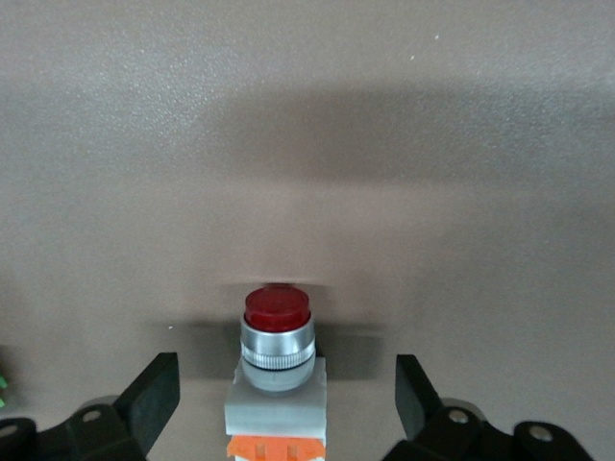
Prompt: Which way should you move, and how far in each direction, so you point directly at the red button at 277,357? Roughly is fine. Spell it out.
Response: Left zero inches, then up one inch.

